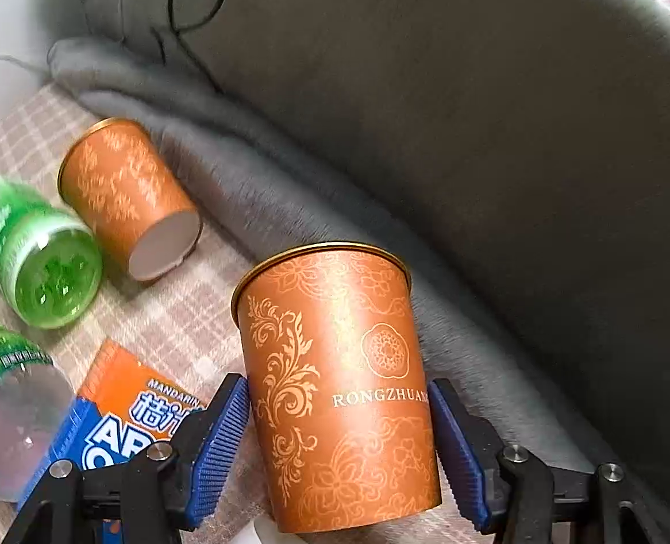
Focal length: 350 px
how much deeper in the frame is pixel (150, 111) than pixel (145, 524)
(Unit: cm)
Roughly 26 cm.
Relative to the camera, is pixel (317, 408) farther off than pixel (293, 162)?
Nope.
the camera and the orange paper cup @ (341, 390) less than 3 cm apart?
Nope.
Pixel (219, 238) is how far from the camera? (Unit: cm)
Roughly 31 cm.
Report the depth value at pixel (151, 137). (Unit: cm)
Roughly 30 cm.
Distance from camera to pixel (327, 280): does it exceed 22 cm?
Nope.
